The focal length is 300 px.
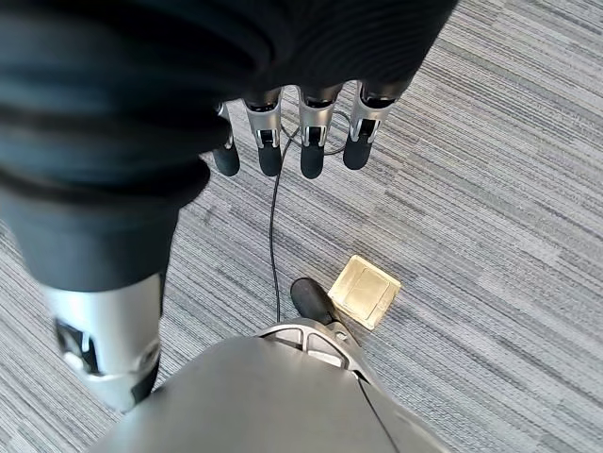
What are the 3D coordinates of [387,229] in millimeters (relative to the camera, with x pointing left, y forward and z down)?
(-190, 564, -21)

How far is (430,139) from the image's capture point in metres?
0.579

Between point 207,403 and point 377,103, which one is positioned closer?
point 207,403

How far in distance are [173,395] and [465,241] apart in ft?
1.916

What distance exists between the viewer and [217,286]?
58.2 centimetres

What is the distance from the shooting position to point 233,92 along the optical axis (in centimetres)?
6.2

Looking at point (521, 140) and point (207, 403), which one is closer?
point (207, 403)

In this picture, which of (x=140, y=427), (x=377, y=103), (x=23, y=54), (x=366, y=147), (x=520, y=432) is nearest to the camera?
(x=23, y=54)

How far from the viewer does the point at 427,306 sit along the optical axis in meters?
0.546

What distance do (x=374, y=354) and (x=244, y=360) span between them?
1.556ft

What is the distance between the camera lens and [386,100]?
0.121 meters

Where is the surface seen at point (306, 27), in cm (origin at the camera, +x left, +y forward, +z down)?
(-0.4, 6.4, -4.6)

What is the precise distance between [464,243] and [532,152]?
8.44 inches

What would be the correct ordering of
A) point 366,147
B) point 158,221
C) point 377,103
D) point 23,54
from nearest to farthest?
point 23,54 < point 158,221 < point 377,103 < point 366,147

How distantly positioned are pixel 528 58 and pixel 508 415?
2.199 ft

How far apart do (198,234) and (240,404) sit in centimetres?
53.4

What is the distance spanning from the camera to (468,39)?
60.0cm

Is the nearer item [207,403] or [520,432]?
[207,403]

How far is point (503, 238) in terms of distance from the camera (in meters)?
0.547

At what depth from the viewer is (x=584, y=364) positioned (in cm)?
51.1

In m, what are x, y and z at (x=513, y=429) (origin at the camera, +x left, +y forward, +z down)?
(-0.394, 0.514, 0.329)

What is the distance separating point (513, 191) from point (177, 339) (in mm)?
695

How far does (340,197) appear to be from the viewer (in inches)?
22.74
